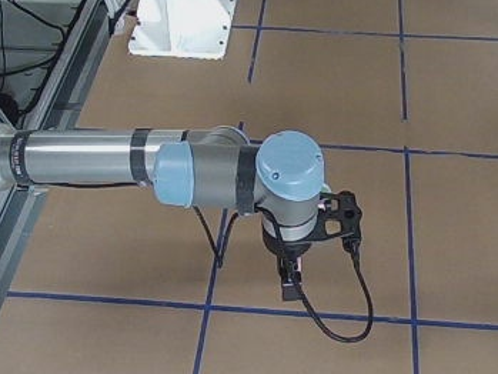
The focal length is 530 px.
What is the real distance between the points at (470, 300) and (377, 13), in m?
0.861
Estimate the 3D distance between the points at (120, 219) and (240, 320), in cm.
35.4
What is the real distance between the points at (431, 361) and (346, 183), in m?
0.413
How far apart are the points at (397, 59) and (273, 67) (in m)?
0.334
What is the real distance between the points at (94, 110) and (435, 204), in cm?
85.2
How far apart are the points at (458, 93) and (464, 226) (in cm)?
38.8
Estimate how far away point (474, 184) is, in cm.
118.8
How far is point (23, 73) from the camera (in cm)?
237.0
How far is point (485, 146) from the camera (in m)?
1.252
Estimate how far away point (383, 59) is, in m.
1.416
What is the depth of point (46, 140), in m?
0.722
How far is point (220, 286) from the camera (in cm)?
105.0
